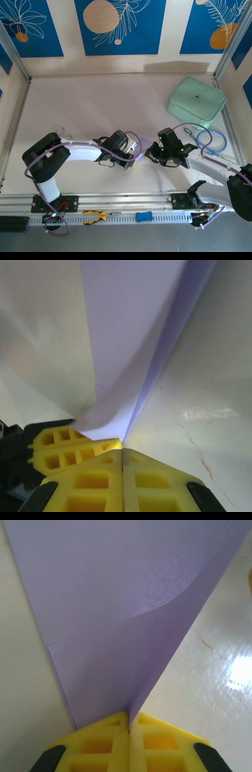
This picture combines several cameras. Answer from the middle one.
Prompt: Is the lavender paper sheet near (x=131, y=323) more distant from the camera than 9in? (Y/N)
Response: N

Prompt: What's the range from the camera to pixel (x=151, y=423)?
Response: It's 136mm away.

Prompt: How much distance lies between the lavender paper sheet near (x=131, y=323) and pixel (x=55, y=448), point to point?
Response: About 98mm, straight-line.

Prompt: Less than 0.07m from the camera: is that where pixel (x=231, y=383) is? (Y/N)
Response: N

